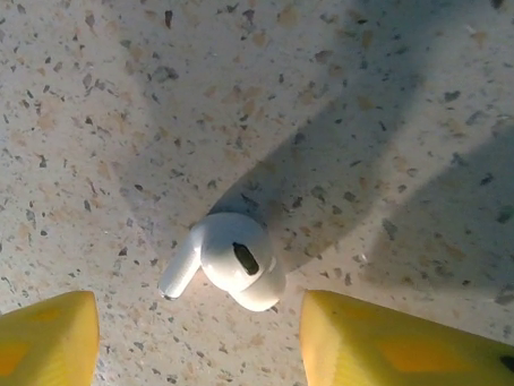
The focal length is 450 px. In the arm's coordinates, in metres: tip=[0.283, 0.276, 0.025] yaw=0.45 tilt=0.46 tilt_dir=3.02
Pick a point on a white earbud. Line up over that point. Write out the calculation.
White earbud: at (226, 243)
Spot straight below the gripper: (221, 281)
Gap right in the picture ≈ 0.004 m
Gap up in the picture ≈ 0.015 m
Picture right, in the arm's axes = (cos(yaw), sin(yaw)) = (cos(0.45), sin(0.45)) = (0.900, 0.435)
Picture up, in the arm's axes = (-sin(yaw), cos(yaw)) = (-0.435, 0.900)
Move = gap right × picture right + gap up × picture up = 0.004 × (0.900, 0.435) + 0.015 × (-0.435, 0.900) = (-0.003, 0.015) m
Goal = tip + move = (0.283, 0.276) + (-0.003, 0.015) = (0.280, 0.291) m
Length of the move = √((-0.003)² + 0.015²) = 0.015 m
Lined up to begin with (within 0.02 m)? 0.015 < 0.02, so yes
